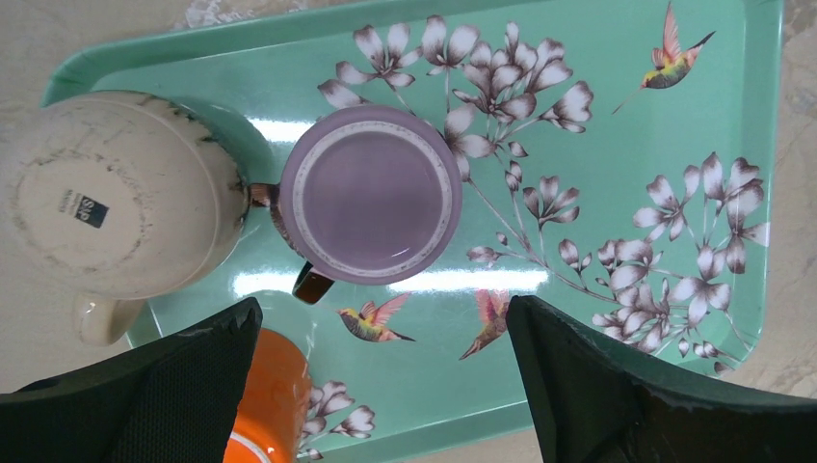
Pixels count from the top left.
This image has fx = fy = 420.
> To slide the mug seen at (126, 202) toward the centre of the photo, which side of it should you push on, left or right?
left
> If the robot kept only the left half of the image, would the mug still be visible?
yes
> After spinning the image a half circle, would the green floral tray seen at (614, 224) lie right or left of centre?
left
